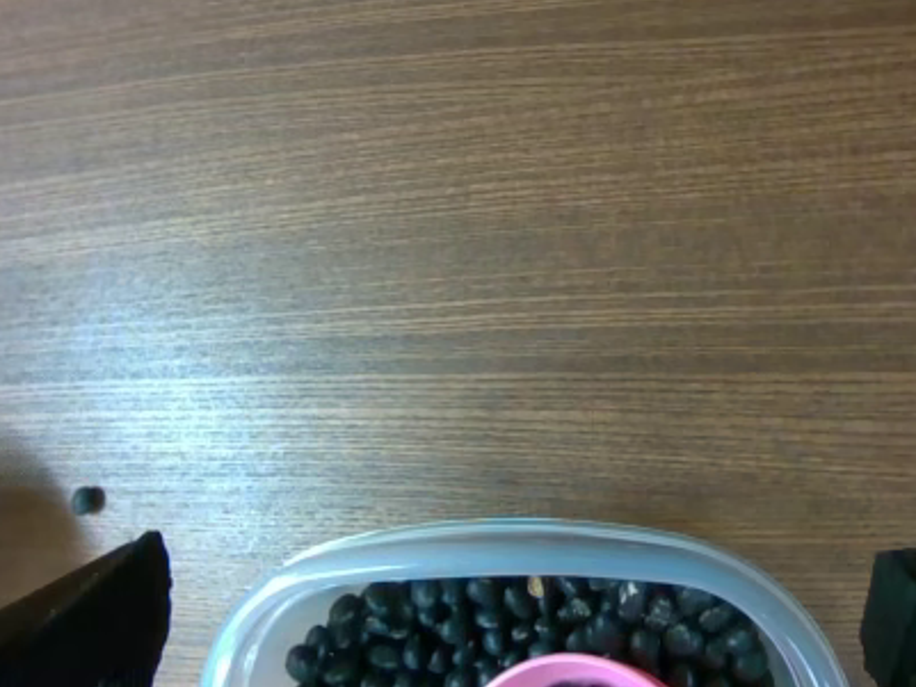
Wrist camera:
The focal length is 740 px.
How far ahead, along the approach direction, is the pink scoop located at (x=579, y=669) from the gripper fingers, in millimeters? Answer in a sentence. Along the tool axis, the pink scoop located at (x=579, y=669) sits beyond the tool tip by 67 mm.
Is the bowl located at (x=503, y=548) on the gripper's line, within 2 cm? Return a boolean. false
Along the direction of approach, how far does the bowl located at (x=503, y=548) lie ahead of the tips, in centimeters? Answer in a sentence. In the pointing direction, the distance still to close between the jaws and the bowl located at (x=503, y=548) is 7 cm.
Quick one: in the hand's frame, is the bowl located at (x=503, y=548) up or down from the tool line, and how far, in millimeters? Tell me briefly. It's 57 mm down.
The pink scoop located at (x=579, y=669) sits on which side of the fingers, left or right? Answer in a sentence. The pink scoop located at (x=579, y=669) lies to the gripper's right.
